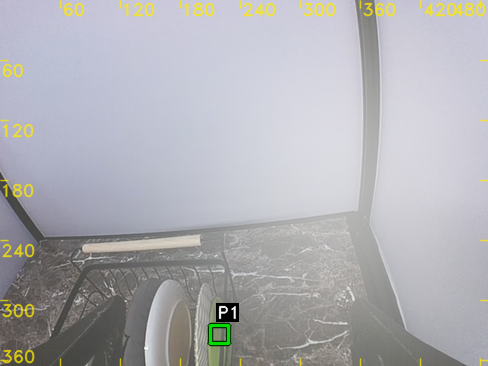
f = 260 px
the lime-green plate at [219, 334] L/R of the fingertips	Left.
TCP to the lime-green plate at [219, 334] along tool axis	13.8 centimeters.
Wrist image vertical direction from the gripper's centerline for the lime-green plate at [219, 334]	Down.
